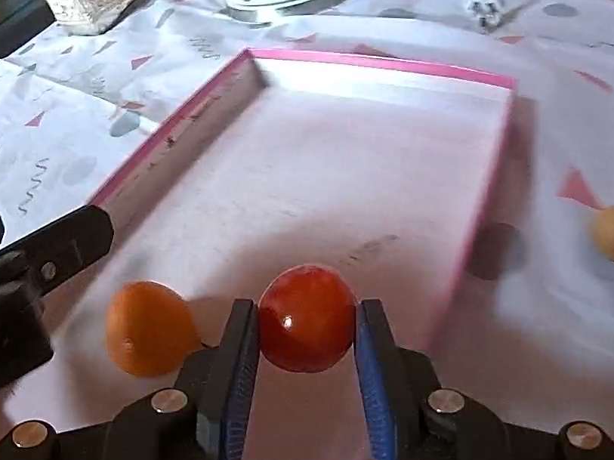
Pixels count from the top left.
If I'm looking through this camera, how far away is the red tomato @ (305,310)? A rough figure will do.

11 cm

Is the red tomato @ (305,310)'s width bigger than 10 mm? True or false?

true

